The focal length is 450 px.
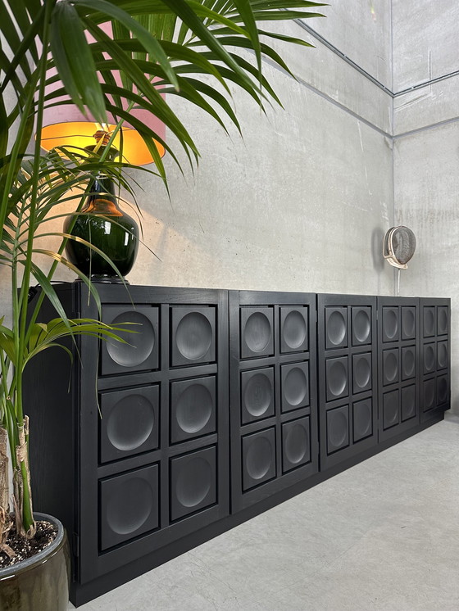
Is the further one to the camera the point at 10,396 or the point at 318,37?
the point at 318,37

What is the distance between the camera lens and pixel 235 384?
5.89ft

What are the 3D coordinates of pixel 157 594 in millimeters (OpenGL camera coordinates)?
(-218, -877, -1378)

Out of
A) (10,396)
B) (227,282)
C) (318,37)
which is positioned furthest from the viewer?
(318,37)

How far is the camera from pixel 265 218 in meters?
2.74

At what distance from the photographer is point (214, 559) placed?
157 cm

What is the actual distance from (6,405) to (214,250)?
1583mm

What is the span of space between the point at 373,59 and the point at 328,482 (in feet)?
11.2

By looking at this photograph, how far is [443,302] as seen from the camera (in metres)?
3.46

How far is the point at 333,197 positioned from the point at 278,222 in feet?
2.27

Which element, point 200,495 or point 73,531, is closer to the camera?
point 73,531

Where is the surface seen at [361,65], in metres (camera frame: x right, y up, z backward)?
(1.06, 1.93, -3.66)

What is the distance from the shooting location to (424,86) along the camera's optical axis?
3.90 metres

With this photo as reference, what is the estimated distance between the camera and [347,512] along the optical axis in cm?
194

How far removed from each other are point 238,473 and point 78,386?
2.58ft

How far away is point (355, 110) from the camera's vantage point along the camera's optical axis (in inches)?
140

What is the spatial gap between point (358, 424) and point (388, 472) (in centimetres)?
28

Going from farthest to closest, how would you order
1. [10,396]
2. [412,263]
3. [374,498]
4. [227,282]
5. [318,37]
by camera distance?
[412,263], [318,37], [227,282], [374,498], [10,396]

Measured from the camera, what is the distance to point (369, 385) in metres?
2.60

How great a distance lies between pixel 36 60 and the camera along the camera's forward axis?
0.75m

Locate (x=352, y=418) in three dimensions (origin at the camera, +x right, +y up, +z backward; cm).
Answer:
(66, -61, -244)

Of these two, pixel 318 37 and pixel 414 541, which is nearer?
pixel 414 541

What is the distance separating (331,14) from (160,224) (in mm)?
2396
